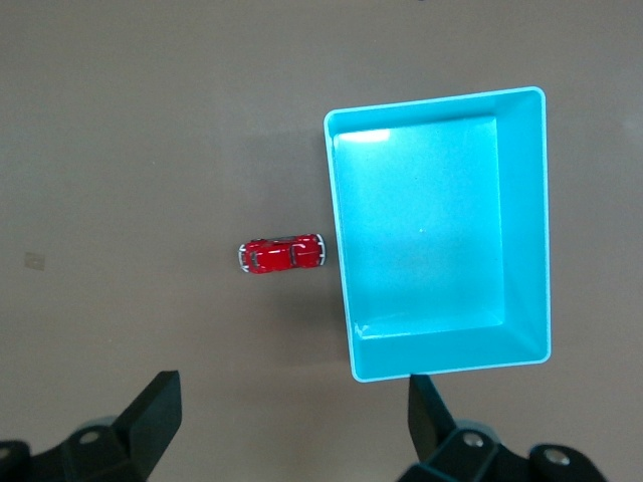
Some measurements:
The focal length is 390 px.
Looking down from my wrist, is the toy near [282, 252] off to my left? (yes/no)
Yes
Sideways adjustment for the box near [421, 231], in metres? Leave out the unit. Use signs: + is right.
0.149
I need the approach-axis distance from the fingertips to the box near [421, 231]. I need it in metres. Leave out the unit.
0.378
